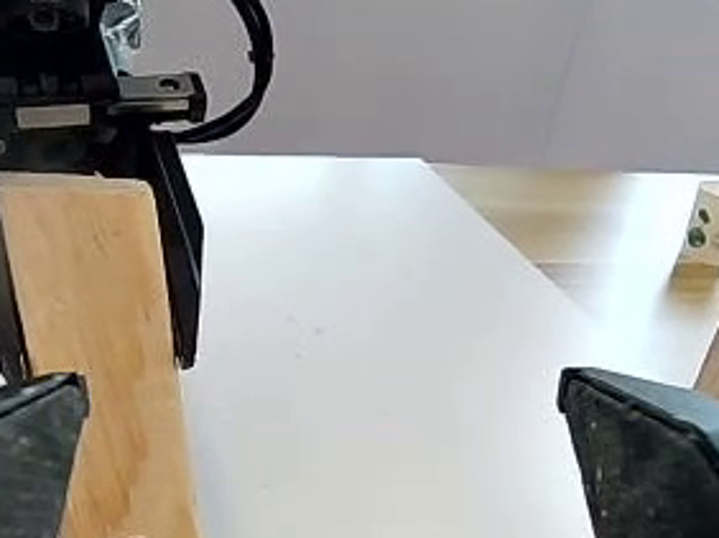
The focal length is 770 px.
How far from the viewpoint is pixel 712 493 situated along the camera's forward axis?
6.7cm

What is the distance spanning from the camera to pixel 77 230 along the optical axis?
168mm

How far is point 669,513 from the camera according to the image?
7.3 centimetres

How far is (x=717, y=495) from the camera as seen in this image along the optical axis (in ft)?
0.216

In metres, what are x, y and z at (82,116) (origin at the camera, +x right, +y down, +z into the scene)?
(-0.077, -0.042, 0.217)

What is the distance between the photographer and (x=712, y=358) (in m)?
0.176

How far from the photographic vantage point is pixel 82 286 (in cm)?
16.6

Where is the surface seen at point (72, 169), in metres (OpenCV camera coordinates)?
(-0.083, -0.029, 0.225)

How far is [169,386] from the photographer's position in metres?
0.172

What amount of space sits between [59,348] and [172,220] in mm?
68

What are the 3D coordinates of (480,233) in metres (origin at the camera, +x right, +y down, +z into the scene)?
(0.119, -0.033, 0.784)

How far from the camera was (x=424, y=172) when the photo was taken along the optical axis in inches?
36.73

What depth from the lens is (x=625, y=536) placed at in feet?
0.271
